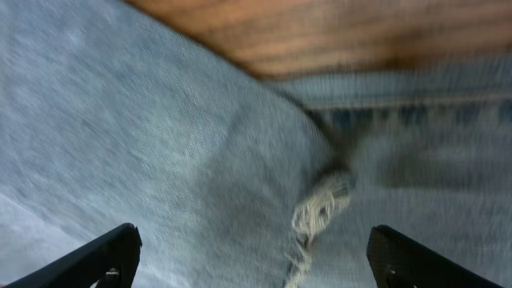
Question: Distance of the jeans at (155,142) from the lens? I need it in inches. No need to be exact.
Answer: 6 in

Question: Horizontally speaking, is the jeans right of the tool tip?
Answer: no

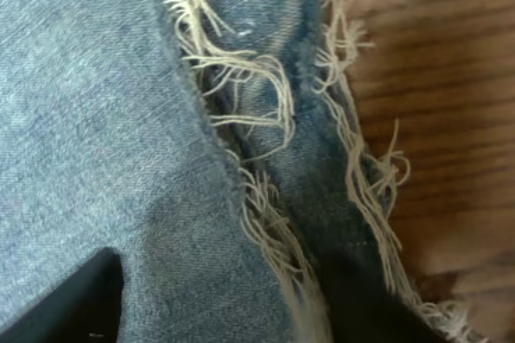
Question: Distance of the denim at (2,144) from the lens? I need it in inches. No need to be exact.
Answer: 5 in

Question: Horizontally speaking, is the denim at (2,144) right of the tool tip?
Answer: no

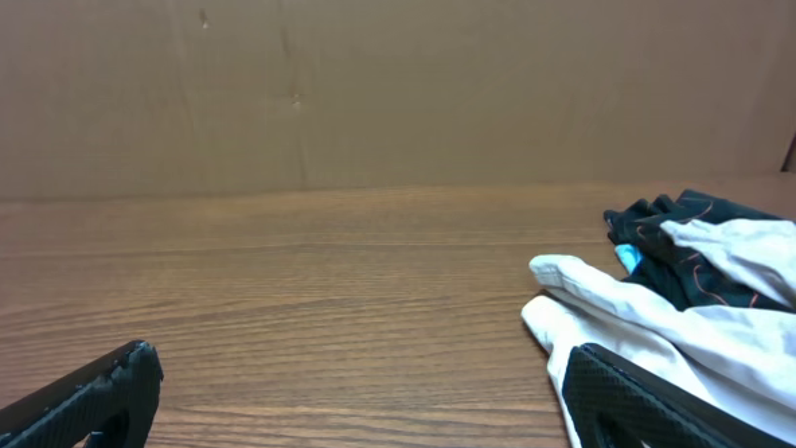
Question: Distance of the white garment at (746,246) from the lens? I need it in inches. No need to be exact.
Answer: 14 in

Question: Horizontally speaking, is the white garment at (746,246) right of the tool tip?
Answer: yes

